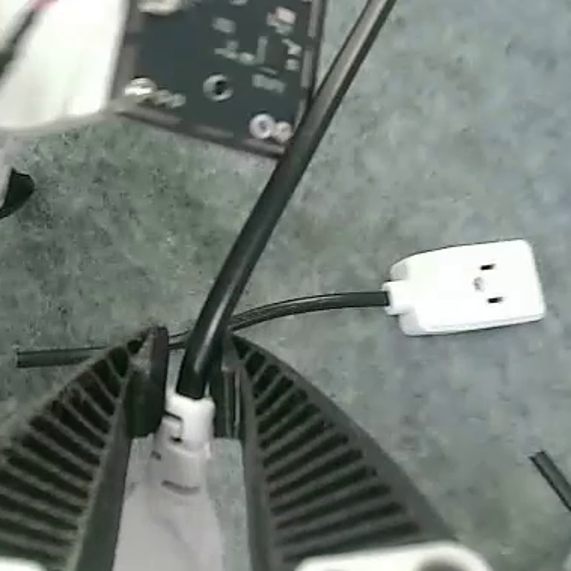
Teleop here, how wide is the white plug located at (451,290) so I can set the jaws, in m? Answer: 0.030 m
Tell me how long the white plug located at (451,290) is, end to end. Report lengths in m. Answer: 0.055 m
